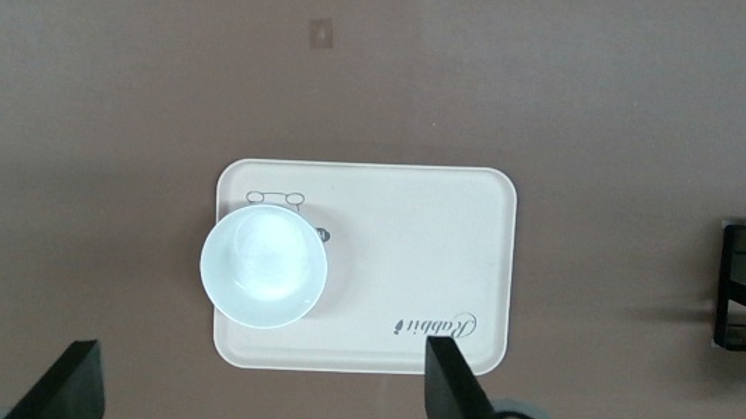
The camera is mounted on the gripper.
The white bowl at <263, 262>: how wide, in millimetres?
120 mm
